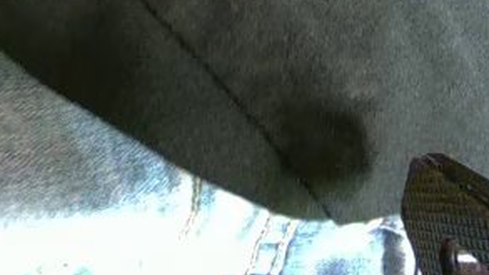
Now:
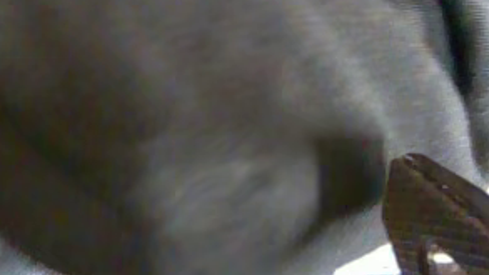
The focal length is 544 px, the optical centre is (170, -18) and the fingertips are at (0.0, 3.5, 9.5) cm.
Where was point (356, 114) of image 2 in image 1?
[450, 61]
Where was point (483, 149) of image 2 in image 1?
out of view
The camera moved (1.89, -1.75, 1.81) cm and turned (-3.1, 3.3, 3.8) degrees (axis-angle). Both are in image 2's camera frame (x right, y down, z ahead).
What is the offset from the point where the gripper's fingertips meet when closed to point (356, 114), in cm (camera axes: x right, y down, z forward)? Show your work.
Same point in image 1: (450, 61)
Lens distortion: small
Without the rotation = (450, 61) rotated by (3.1, -3.3, -3.8) degrees = (414, 12)
Shift in y = 12 − 114 = -102 px
Pixels from centre = 12 − (-18) = 30 px
Depth = (focal length × move down − pixels from centre × move ahead) / shift = (544 × (-1.75) − 30 × 1.81) / (-102) = (-952 − 54.3) / (-102) = -1006.3 / (-102) = 9.9 cm
Right of the camera = (x − centre x) × depth / focal length = (356 − 170) × 9.9 / 544 = 3.4 cm
Down from the camera = (y − centre y) × depth / focal length = (114 − (-18)) × 9.9 / 544 = 2.4 cm
From the fingertips = (right, down, depth) − fingertips = (3.4, 2.4, 9.9) − (0.0, 3.5, 9.5) = (3.4, -1.1, 0.4) cm
Between the fingers? maybe
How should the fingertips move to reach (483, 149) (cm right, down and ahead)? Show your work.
Same point in image 1: out of view, so can't triangulate
Depth ≈ 10.7 cm
Right of the camera = (x − centre x) × depth / focal length = (483 − 170) × 10.7 / 544 = 6.2 cm
Down from the camera = (y − centre y) × depth / focal length = (149 − (-18)) × 10.7 / 544 = 3.3 cm
From the fingertips = (right, down, depth) − fingertips = (6.2, 3.3, 10.7) − (0.0, 3.5, 9.5) = (6.2, -0.2, 1.2) cm
Between the fingers? no
